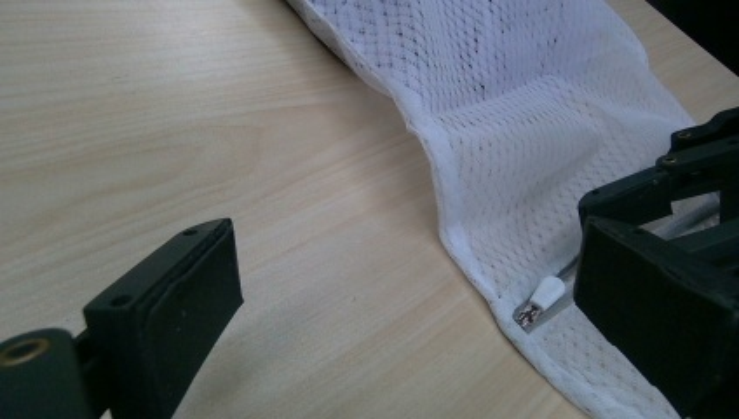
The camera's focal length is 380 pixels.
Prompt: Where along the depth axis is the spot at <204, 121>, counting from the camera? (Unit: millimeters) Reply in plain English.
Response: Somewhere near 177 millimetres.

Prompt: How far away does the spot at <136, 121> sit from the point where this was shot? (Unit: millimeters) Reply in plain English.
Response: Looks like 165 millimetres.

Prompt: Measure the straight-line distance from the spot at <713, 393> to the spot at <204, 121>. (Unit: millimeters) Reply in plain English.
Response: Roughly 191 millimetres in a straight line.

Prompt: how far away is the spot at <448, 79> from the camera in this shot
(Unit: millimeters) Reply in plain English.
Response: 201 millimetres from the camera.

